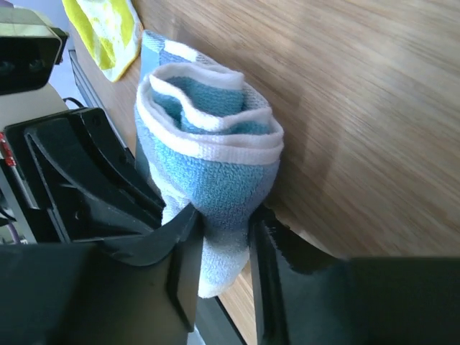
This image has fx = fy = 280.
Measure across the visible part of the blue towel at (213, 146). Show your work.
Real size ≈ 11.0 cm
Edges: (183, 45), (247, 259)
Size in pixels = √((247 - 183)² + (259 - 45)²) = 223 px
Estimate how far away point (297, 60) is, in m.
0.105
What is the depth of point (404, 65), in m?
0.075
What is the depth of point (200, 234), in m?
0.121
